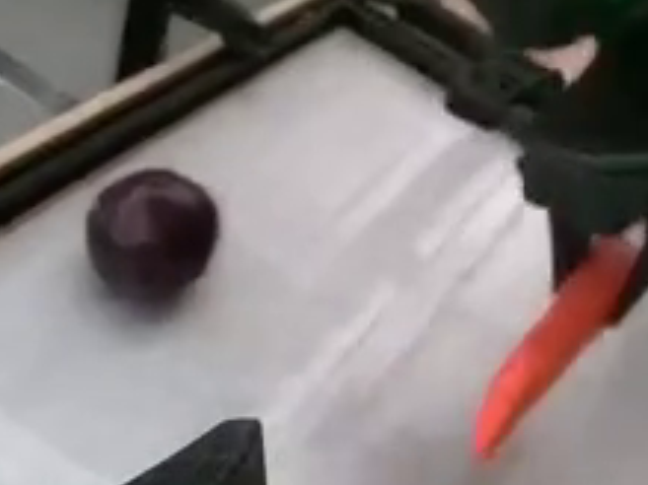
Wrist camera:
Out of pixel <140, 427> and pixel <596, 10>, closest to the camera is pixel <596, 10>.
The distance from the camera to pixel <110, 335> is 48.1 centimetres.
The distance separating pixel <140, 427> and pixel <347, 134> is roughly 26.9 centimetres.
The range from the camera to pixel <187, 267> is 48.3 centimetres.
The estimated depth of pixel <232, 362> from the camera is 48.8 centimetres.
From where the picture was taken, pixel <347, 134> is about 64.3 centimetres away.
